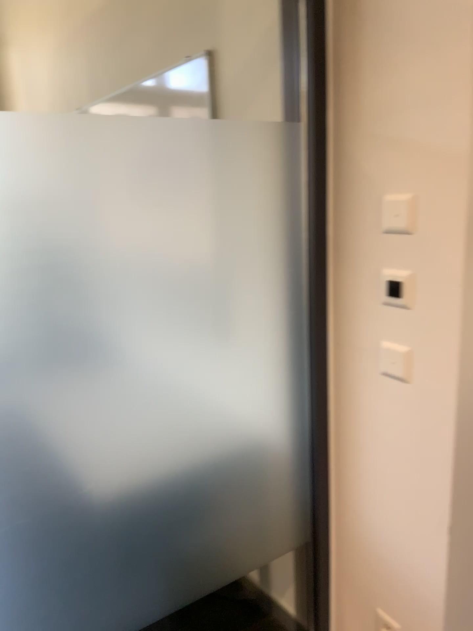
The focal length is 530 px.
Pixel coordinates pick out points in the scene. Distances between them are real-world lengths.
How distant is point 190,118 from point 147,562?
3.59 ft

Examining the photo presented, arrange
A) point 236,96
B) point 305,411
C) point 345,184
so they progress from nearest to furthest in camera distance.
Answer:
1. point 345,184
2. point 305,411
3. point 236,96

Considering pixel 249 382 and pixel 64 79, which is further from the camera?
pixel 64 79

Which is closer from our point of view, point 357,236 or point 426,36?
point 426,36

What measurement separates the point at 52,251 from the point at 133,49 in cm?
162

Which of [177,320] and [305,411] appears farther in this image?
[305,411]

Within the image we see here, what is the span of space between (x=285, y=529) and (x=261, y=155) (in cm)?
108

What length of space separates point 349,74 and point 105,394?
0.98 metres

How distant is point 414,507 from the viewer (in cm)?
135

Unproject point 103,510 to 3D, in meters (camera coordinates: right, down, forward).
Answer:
(-0.31, 0.47, 1.23)

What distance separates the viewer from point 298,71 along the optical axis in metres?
1.39

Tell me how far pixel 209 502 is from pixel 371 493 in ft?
1.51

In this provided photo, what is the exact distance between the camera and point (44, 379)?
111cm

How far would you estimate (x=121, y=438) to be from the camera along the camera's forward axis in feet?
4.01

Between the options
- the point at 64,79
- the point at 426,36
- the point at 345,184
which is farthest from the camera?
the point at 64,79

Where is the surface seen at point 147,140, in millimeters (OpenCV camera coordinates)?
(-190, -364, 1146)

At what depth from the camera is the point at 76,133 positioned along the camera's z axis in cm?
107

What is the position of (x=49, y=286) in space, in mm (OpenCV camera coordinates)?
(-381, -46, 1082)

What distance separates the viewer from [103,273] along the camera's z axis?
114 centimetres

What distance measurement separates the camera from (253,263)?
1.36 meters

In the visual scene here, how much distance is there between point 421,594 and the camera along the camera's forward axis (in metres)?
1.38

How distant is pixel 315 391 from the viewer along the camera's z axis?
1.54 metres

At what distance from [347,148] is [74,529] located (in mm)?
1140
